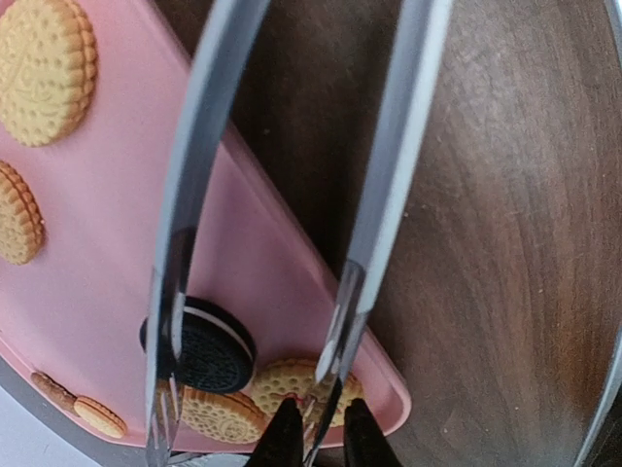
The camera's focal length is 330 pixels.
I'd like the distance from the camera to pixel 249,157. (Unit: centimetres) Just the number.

7.4

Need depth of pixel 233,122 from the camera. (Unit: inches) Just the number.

3.0

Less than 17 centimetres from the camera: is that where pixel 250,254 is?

yep

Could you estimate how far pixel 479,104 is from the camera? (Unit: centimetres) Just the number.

6.7

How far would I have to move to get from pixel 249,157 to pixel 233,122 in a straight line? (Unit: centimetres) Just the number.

1.2

